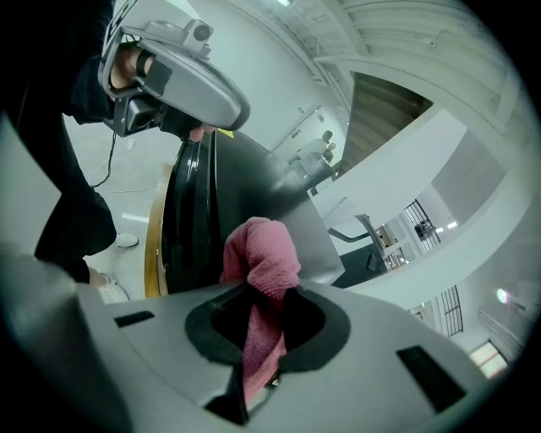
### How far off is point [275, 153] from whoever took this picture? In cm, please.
376.3 centimeters

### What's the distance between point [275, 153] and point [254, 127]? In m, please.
1.048 meters

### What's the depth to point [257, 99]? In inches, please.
93.4 inches

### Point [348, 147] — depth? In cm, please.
230.2 centimeters

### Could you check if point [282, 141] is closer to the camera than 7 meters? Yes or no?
yes

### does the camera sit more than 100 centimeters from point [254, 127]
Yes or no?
yes

